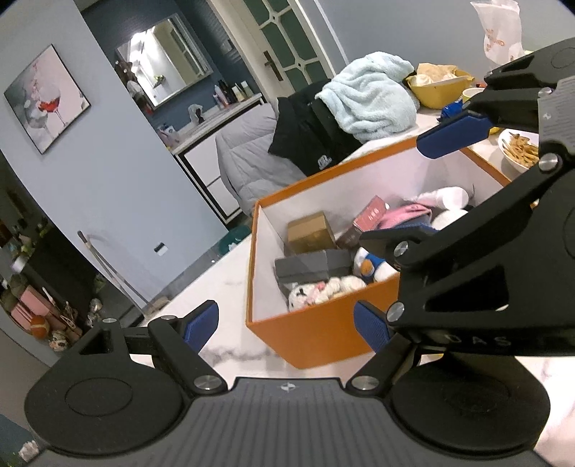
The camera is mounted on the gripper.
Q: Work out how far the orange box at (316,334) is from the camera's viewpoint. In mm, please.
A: 235 millimetres
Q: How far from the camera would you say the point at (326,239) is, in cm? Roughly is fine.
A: 37 centimetres
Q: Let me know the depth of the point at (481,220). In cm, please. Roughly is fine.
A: 6 centimetres
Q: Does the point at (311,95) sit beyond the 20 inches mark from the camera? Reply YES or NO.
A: YES
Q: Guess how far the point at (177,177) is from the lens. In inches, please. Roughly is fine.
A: 64 inches
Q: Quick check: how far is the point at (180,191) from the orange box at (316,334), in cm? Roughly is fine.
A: 168 centimetres
